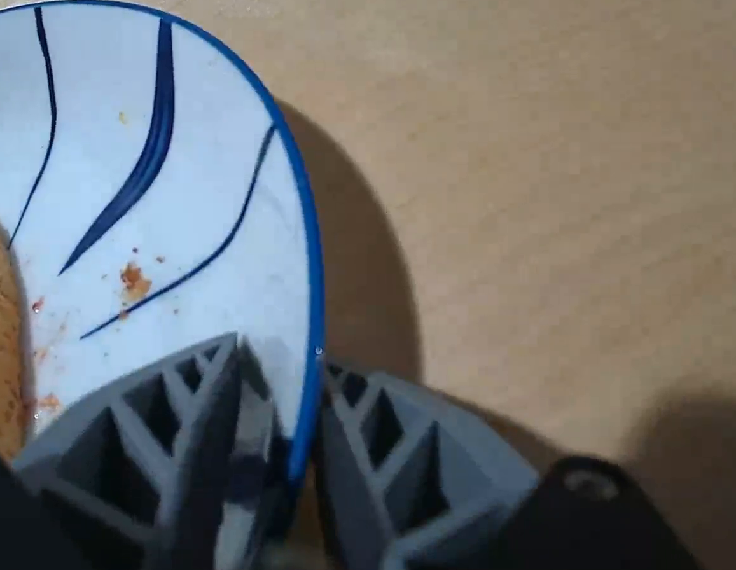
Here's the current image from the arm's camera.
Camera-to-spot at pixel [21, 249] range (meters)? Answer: 0.149 metres.
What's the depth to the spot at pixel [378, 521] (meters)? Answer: 0.075 metres.
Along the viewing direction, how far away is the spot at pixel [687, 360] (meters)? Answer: 0.122 metres.
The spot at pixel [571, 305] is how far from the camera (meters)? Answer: 0.130 metres.
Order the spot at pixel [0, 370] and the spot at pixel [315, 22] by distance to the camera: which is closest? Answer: The spot at pixel [0, 370].
